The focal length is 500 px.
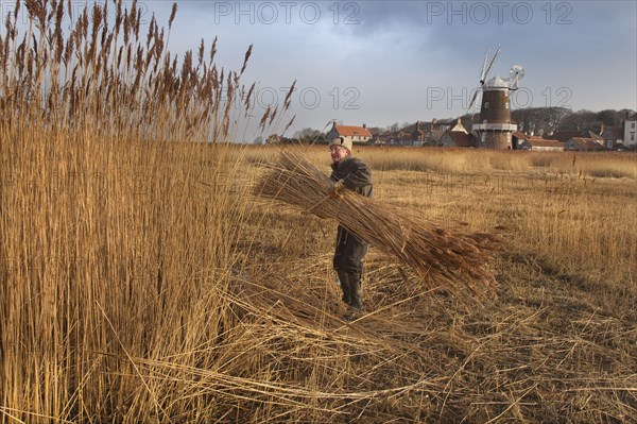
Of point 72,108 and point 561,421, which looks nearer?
point 72,108

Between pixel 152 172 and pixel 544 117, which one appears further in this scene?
pixel 544 117

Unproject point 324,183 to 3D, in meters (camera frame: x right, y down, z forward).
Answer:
(0.04, -0.18, 3.24)

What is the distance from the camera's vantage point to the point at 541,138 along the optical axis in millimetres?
58406

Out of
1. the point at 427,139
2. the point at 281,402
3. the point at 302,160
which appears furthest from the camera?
the point at 427,139

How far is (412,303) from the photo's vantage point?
396 centimetres

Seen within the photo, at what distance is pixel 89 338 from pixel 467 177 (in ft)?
43.9

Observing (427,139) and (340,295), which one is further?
(427,139)

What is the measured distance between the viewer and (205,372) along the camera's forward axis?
7.23 feet

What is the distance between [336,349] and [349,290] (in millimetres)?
834

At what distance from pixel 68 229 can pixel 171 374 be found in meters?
0.76

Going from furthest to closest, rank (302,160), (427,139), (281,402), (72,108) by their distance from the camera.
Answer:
(427,139), (302,160), (281,402), (72,108)

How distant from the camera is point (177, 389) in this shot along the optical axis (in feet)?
7.14

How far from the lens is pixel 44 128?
2014 millimetres

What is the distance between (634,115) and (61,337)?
74584mm

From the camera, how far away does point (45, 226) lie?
6.55ft

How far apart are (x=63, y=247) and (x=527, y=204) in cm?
813

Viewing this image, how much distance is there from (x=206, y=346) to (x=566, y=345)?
7.46 feet

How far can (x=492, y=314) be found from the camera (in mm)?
3723

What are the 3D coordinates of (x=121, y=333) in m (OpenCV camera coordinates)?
(-0.85, 0.52, 2.16)

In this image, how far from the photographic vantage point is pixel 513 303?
399 centimetres

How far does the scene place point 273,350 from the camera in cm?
273

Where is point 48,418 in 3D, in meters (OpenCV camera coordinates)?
(-1.04, 0.79, 1.93)
